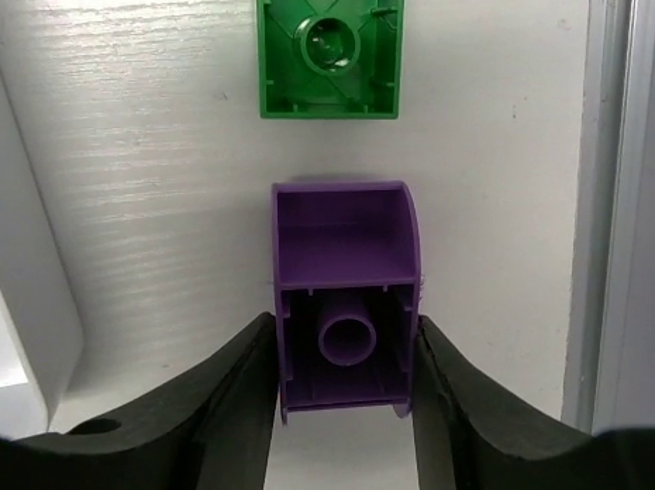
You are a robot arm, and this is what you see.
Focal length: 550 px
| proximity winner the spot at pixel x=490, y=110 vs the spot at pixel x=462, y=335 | The spot at pixel x=490, y=110. |
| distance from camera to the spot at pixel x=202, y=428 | 0.077 metres. |
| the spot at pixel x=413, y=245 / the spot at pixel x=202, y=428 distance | 0.066 metres. |
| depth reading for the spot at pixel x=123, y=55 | 0.136 metres. |
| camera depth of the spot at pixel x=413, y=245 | 0.126 metres. |
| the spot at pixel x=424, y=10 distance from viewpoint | 0.144 metres. |
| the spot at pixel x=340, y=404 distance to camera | 0.133 metres. |
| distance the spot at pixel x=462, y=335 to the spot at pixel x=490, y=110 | 0.073 metres. |
